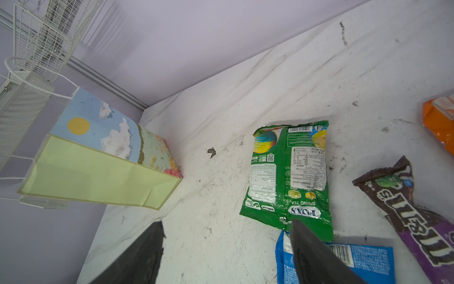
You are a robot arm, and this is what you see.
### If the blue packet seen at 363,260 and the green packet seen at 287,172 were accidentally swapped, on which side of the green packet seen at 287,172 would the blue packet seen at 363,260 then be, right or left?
left

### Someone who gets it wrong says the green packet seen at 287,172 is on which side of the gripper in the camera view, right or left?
left

